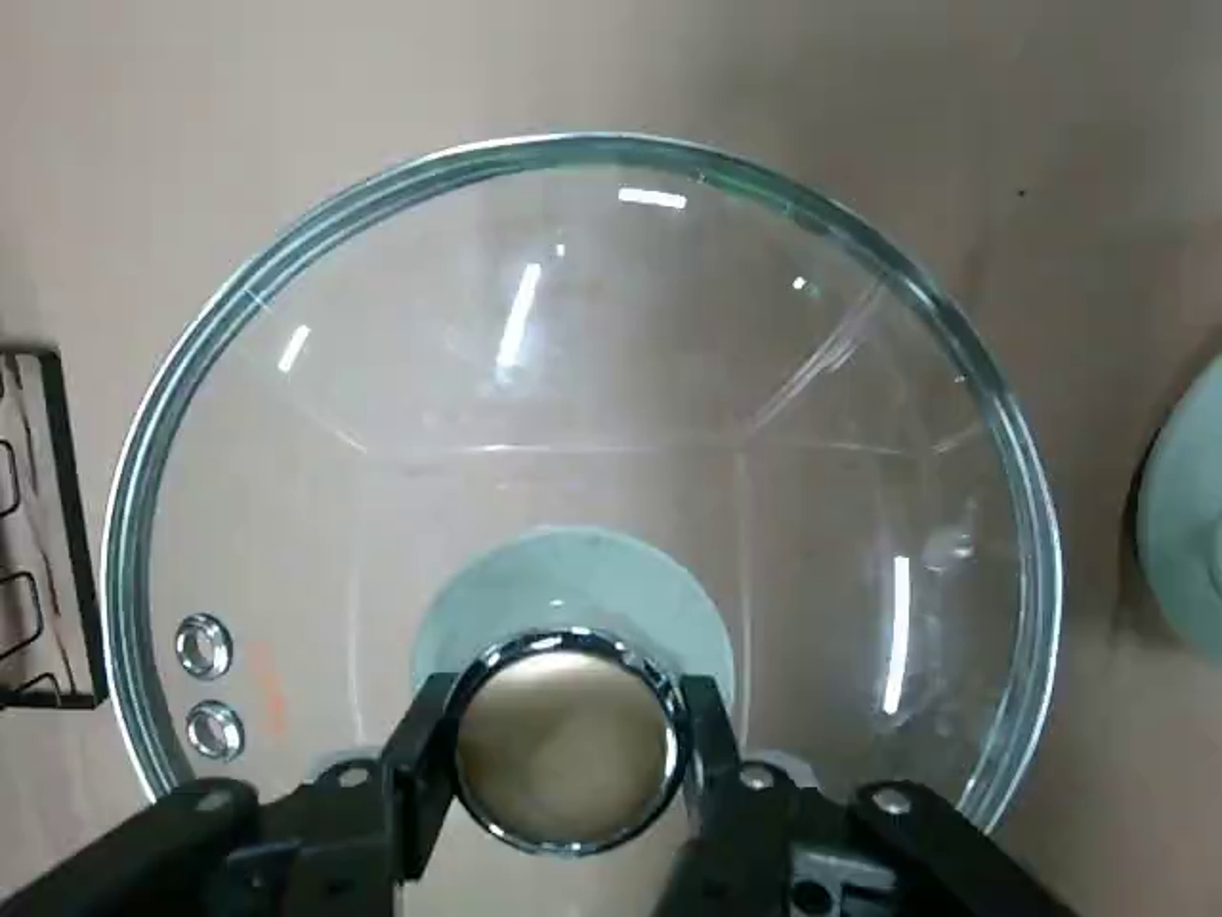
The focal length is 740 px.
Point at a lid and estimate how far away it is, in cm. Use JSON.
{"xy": [804, 478], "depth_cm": 36.0}
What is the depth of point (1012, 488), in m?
0.184
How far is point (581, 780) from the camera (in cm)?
13.2
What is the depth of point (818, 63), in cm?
38.0
